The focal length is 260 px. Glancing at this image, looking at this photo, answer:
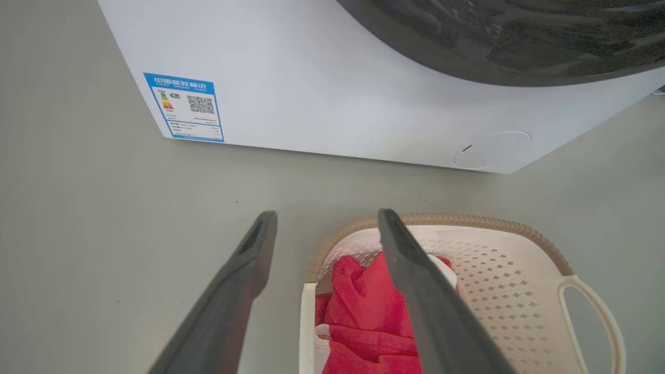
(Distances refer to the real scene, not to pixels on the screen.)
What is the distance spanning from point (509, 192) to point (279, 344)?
485 millimetres

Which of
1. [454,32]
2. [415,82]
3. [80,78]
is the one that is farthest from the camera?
[80,78]

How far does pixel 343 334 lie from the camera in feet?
0.81

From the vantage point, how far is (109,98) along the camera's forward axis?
0.38 m

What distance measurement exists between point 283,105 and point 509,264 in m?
0.33

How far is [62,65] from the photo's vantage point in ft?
1.30

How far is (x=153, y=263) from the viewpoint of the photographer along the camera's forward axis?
0.971 ft

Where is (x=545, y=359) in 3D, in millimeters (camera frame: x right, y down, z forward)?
(241, 200, 265)

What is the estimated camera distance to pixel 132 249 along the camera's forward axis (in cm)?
29.7

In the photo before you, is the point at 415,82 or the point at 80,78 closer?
the point at 415,82

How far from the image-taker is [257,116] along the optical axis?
1.017 feet

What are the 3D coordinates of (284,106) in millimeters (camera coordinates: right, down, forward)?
(-54, -88, 297)

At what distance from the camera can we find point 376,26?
0.590ft

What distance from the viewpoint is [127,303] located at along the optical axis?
10.66 inches

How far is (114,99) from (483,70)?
0.50 metres

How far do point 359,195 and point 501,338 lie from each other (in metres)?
0.26

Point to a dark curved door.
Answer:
[519, 41]

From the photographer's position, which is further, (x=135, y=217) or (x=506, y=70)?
(x=135, y=217)
